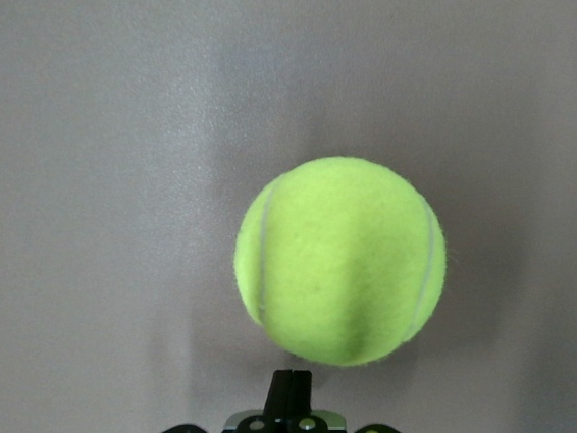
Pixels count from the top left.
(1) How wide is the small fuzzy yellow-green tennis ball at (341, 259) from the gripper's point of view (millimeters)?
Solution: 63
(2) What is the distance between the camera and the small fuzzy yellow-green tennis ball at (341, 259) (millimeters)?
Solution: 112
